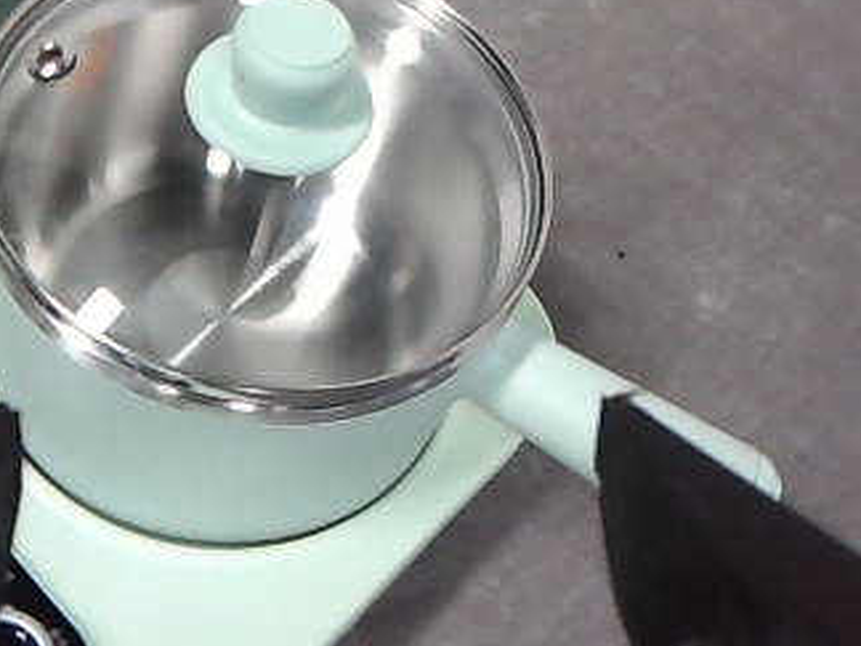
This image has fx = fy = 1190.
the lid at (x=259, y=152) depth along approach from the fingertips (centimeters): 17.1
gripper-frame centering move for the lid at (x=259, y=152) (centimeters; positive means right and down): (-1.3, 3.5)
